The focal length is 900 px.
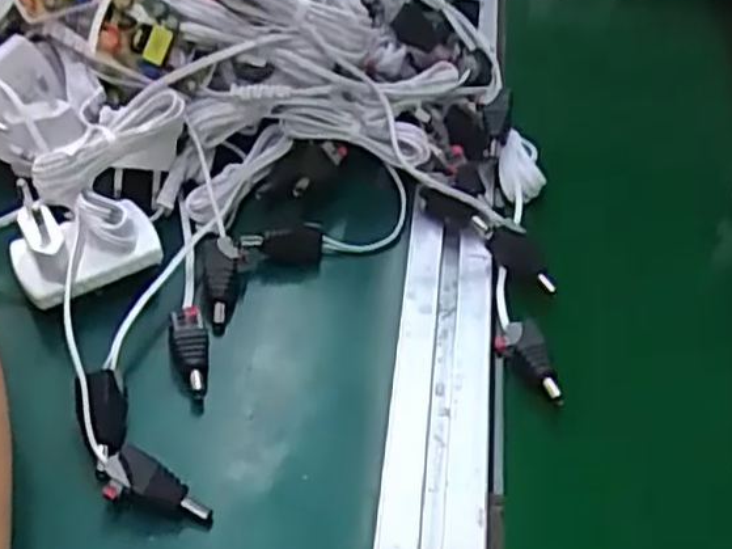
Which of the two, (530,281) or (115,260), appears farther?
(530,281)

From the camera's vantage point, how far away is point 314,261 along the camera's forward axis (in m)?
0.423

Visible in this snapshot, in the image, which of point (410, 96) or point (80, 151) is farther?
point (410, 96)

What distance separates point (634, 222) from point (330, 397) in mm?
546

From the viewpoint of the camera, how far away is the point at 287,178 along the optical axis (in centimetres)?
43.4

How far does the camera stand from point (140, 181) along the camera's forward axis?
43.3 cm

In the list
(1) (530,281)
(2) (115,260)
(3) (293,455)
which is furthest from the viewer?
(1) (530,281)

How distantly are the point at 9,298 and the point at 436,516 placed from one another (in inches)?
8.12

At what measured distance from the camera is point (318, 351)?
0.383 meters

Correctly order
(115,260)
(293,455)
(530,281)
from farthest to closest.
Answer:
(530,281), (115,260), (293,455)

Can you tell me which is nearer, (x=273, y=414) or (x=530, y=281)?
(x=273, y=414)

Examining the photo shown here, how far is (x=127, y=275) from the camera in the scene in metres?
0.383

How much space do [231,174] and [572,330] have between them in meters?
0.176

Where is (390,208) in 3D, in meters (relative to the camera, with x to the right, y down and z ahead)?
(0.012, -0.032, 0.443)

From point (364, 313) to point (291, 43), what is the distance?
13.1 cm

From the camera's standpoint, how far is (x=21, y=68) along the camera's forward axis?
439 mm

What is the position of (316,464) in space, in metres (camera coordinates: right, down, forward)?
(-0.019, 0.072, 0.341)

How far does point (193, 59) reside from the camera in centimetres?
42.2

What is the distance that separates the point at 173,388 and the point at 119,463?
5.6 centimetres

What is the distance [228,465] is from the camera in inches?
13.24

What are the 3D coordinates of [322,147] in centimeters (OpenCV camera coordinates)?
(-2.1, -6.3, 44.4)

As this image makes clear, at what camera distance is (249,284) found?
1.356ft

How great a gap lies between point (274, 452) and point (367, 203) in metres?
0.146
